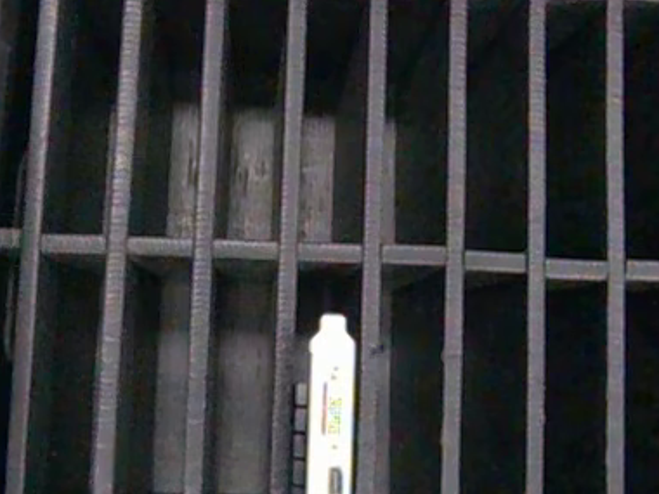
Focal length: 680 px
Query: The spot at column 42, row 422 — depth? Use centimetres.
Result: Somewhere near 31.1 cm.
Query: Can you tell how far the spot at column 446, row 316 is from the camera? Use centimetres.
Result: Somewhere near 32.3 cm.
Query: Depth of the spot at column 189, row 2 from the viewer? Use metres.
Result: The depth is 0.367 m.
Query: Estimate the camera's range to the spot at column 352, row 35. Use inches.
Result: 15.3 in.
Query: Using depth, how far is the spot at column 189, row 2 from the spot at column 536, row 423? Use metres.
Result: 0.277 m
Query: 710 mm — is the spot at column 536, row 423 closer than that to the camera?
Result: Yes.
